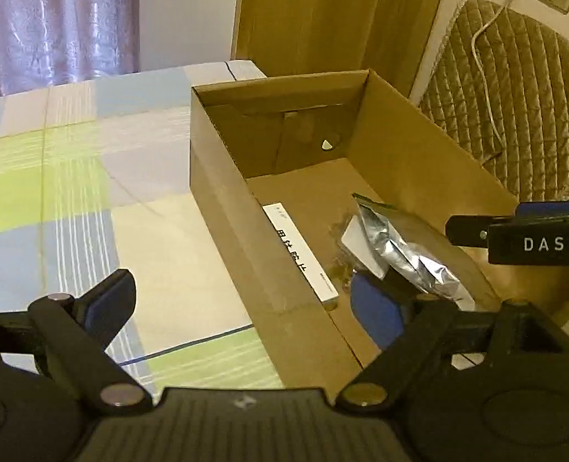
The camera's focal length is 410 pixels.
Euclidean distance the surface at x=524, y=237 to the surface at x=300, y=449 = 6.5 inches.
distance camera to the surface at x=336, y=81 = 16.4 inches.
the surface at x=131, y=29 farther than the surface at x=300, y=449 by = 48.6 inches.
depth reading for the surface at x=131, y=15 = 49.0 inches.
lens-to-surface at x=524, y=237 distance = 6.8 inches.
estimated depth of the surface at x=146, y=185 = 17.3 inches.
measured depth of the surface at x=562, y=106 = 23.0 inches.
